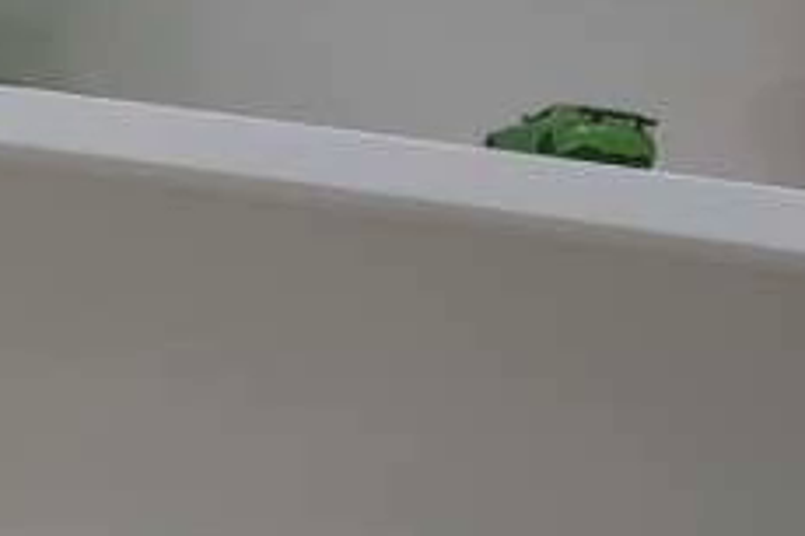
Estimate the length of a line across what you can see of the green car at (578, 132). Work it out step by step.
Physical size ~ 4.9 cm
Edges: (514, 125), (653, 142)
Apparent size = sqrt((653 - 514)**2 + (142 - 125)**2) = 140 px
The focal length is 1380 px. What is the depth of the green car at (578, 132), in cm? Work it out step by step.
Depth = focal length * physical size / apparent size = 1380 * 4.9 / 140 = 48.3 cm
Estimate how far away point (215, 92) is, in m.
0.657
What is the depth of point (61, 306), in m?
0.674
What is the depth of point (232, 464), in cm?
66.8
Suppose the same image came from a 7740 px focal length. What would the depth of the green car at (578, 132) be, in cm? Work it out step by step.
Depth = focal length * physical size / apparent size = 7740 * 4.9 / 140 = 270.9 cm
